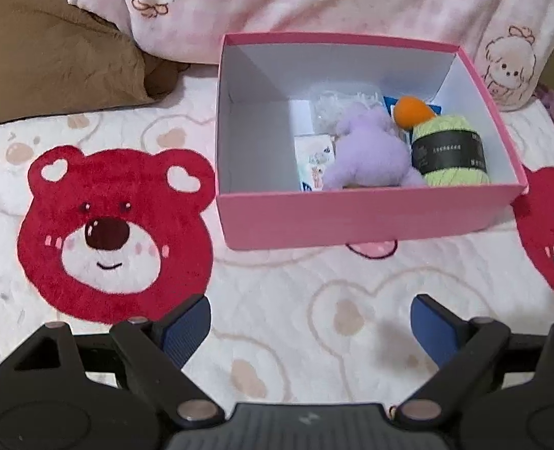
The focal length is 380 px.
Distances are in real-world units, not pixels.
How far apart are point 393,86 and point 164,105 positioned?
0.30 metres

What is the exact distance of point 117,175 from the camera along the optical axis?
1.349ft

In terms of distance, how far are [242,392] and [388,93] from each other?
0.40m

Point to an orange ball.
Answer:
(410,111)

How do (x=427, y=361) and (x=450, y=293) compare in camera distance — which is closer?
(x=427, y=361)

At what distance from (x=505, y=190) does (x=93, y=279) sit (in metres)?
0.41

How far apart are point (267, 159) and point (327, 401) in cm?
26.4

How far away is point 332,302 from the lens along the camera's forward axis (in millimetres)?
357

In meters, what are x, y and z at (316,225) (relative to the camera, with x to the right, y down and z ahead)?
(0.035, 0.000, 0.339)

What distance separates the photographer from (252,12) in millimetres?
405

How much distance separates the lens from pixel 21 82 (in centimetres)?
40.4

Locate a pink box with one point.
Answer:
(354, 218)

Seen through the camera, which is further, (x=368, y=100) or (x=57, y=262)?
(x=368, y=100)

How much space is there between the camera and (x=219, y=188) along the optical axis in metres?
0.30

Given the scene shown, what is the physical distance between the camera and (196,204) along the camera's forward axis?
15.81 inches

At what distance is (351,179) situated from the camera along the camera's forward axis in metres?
0.36

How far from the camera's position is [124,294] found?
0.35m

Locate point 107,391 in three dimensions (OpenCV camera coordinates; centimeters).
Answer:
(-3.3, 3.2, 6.4)

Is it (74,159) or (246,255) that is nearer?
(246,255)

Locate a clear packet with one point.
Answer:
(339, 101)

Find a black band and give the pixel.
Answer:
[453, 149]

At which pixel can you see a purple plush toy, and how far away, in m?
[369,154], 0.352 m
